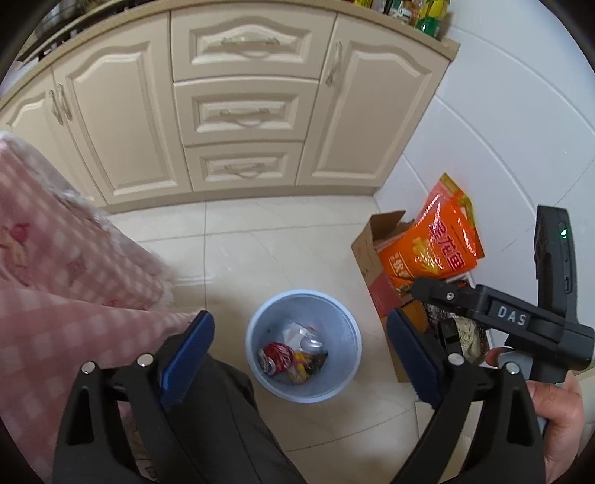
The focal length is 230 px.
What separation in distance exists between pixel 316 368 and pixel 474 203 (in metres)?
0.684

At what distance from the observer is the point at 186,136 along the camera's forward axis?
589 mm

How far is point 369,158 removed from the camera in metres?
0.839

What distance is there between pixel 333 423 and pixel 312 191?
911 millimetres

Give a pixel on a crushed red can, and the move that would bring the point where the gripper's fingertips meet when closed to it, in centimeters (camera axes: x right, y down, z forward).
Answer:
(277,357), offset (-6.3, 27.5, 46.8)

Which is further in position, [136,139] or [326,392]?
[136,139]

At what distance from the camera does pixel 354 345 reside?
485 millimetres

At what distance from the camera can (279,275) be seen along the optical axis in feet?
2.650

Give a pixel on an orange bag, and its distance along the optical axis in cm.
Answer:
(442, 242), 59.8 cm

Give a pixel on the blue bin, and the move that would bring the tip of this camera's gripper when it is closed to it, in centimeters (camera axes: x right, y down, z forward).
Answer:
(302, 359), offset (0.9, 28.4, 47.8)

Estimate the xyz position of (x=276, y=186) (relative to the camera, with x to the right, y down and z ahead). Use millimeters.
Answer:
(-96, -254, 910)

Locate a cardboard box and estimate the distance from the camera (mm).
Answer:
(369,240), 724 mm

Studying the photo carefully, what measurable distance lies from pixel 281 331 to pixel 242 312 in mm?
153

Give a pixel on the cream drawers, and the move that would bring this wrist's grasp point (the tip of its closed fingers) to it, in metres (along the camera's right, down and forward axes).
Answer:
(241, 112), offset (-0.171, -0.434, 0.440)

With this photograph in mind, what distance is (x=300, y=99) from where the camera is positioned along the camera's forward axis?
0.570 metres

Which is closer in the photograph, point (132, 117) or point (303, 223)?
point (132, 117)

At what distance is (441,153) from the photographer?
2.043ft

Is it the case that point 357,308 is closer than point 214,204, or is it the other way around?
point 357,308

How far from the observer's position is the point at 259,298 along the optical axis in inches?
29.72

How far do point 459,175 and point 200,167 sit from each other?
0.872 meters

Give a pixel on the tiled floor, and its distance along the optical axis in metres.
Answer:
(260,253), 0.837 metres

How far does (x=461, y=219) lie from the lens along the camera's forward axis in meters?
0.559

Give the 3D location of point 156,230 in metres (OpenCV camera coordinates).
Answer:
(-0.580, -0.076, 0.795)
